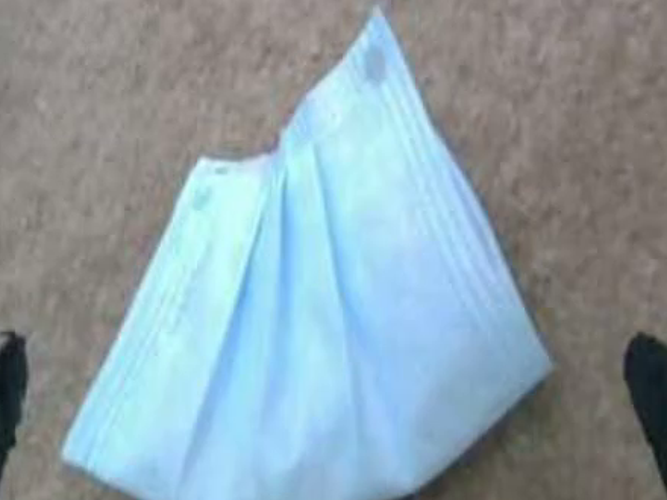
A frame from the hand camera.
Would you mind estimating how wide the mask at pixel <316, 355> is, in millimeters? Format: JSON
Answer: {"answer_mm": 110}
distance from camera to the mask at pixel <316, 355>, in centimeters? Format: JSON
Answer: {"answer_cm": 17.8}
